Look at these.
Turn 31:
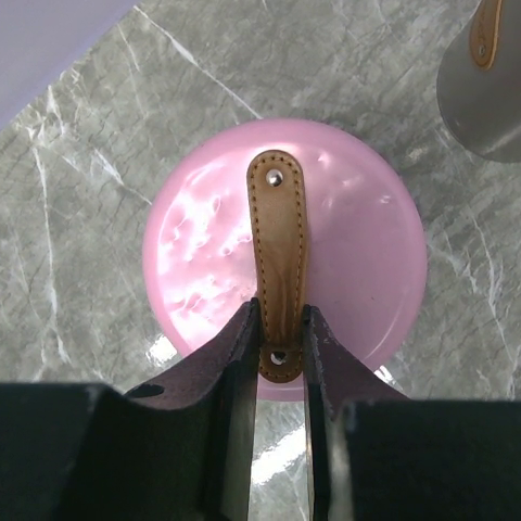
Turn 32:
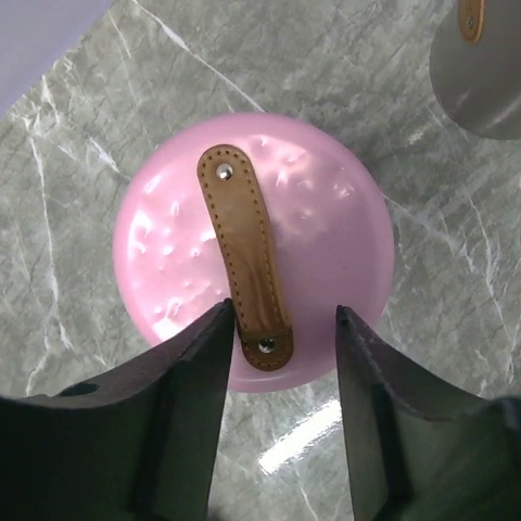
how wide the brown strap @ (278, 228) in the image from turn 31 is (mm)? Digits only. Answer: 18
